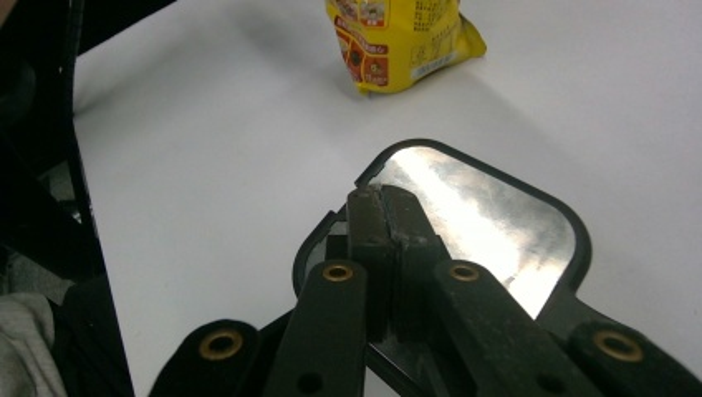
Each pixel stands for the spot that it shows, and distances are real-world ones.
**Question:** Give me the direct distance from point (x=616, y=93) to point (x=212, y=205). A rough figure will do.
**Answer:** 272 mm

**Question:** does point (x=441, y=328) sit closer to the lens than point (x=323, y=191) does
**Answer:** yep

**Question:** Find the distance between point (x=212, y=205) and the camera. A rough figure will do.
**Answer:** 252 mm

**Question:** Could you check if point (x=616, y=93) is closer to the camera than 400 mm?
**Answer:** yep

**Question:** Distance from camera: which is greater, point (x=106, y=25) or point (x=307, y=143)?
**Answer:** point (x=106, y=25)

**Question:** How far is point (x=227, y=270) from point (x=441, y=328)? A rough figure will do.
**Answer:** 183 mm

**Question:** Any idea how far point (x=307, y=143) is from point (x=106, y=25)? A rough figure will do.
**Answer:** 419 mm

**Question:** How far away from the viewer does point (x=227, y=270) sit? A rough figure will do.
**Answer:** 224 mm

